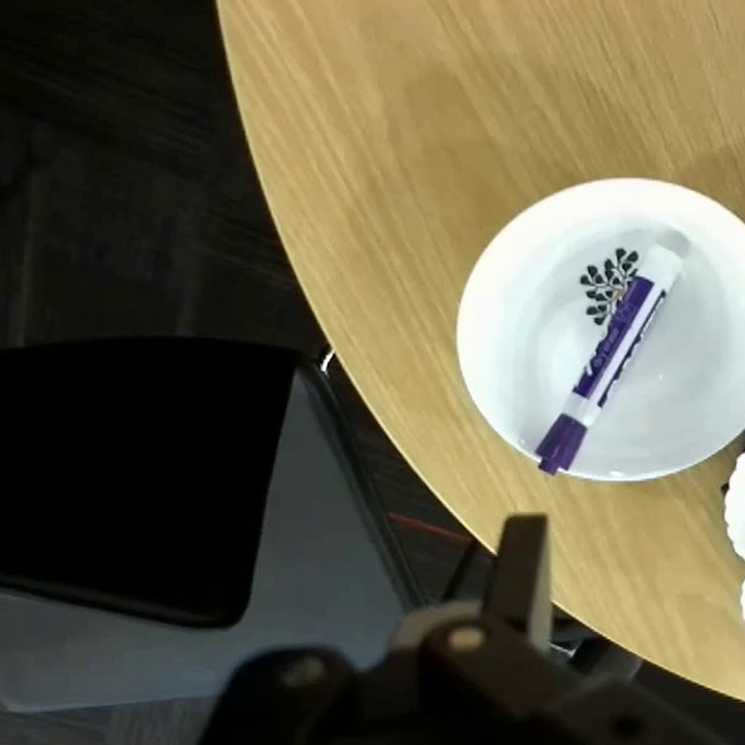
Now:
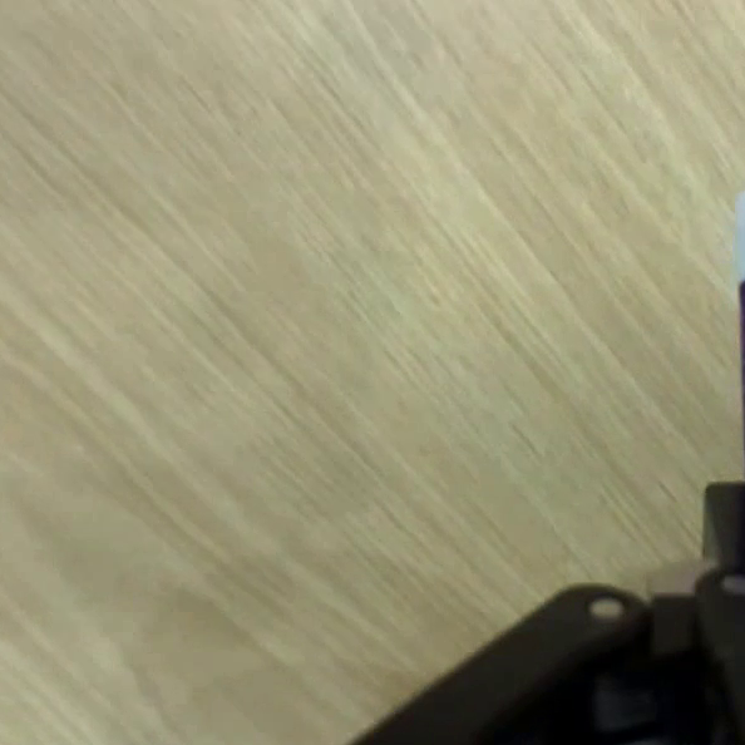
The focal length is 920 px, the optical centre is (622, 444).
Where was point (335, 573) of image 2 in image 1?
[552, 83]
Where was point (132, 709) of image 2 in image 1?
[379, 149]
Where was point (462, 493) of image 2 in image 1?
[658, 46]
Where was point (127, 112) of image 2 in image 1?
out of view
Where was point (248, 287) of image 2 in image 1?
out of view
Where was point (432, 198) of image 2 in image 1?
out of view
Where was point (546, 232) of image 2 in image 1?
out of view
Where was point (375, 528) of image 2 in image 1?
[590, 56]
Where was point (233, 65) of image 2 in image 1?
out of view
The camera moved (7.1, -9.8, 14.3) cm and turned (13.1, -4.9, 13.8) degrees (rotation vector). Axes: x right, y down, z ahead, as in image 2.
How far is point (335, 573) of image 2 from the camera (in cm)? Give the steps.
Match in image 1: (552, 83)
Lens distortion: small
Without the rotation = (552, 83) rotated by (-13.1, 4.9, -13.8) degrees = (578, 325)
Parallax in y = 325 - 573 = -248 px
Pixels from centre = 325 - 444 = -119 px
Depth = (focal length * move down - pixels from centre * move ahead) / parallax = (920 * (-9.8) - (-119) * 14.3) / (-248) = (-9016 - (-1701.7)) / (-248) = -7314.3 / (-248) = 29.5 cm
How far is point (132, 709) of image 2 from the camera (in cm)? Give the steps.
Match in image 1: (379, 149)
Lens distortion: small
Without the rotation = (379, 149) rotated by (-13.1, 4.9, -13.8) degrees = (434, 423)
Parallax in x = 434 - 132 = 302 px
Pixels from centre = 434 - 622 = -188 px
Depth = (focal length * move right - pixels from centre * move ahead) / parallax = (920 * 7.1 - (-188) * 14.3) / 302 = (6532 - (-2688.4)) / 302 = 9220.4 / 302 = 30.5 cm
